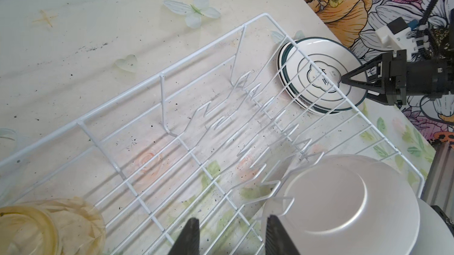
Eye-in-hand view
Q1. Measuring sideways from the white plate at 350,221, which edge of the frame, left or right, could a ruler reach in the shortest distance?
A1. right

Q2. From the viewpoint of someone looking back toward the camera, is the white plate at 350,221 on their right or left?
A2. left

